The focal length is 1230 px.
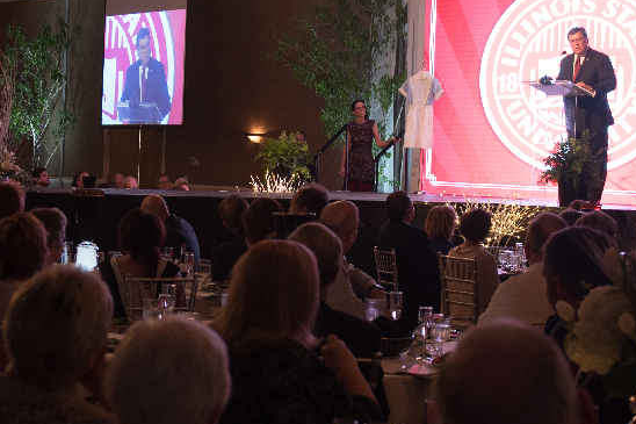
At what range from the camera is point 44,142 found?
66.2 ft

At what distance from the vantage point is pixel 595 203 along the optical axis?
37.4ft

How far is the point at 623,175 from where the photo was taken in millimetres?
12654

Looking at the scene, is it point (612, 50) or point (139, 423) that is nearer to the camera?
point (139, 423)

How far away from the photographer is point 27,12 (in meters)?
21.2

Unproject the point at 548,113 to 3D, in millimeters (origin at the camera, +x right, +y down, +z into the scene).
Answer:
(2482, -1063, 13268)

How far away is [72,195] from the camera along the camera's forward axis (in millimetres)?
11230

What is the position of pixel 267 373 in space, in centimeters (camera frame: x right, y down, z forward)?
(-12, 40, 304)

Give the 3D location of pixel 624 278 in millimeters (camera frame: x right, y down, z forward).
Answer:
(615, 133, 2470)

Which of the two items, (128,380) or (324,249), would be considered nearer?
(128,380)

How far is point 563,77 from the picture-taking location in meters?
12.1

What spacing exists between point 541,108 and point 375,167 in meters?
2.04

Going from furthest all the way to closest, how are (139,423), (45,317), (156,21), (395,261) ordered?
(156,21) > (395,261) > (45,317) > (139,423)

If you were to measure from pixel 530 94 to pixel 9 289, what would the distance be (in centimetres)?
944

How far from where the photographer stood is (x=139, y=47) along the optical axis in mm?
17802

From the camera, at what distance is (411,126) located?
46.7ft

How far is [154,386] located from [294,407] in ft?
3.60

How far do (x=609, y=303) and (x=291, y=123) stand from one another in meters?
14.3

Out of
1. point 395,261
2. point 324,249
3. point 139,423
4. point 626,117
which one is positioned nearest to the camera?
point 139,423

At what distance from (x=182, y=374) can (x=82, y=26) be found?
18473mm

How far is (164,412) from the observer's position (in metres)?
1.97

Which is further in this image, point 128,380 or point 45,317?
point 45,317

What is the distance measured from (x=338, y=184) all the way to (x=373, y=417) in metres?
12.5
